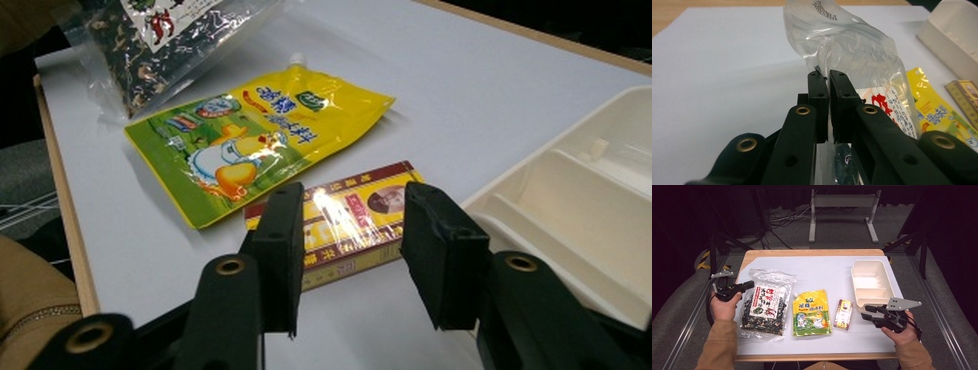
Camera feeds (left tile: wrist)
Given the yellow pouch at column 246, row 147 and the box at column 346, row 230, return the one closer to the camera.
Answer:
the box
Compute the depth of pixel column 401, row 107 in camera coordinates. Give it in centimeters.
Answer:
about 32.6 cm
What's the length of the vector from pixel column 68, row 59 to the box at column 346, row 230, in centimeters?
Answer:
about 47.4 cm
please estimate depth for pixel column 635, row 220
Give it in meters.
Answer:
about 0.161 m
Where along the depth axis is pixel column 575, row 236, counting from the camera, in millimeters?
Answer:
about 188 mm
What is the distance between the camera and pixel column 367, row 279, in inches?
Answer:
about 8.0 in
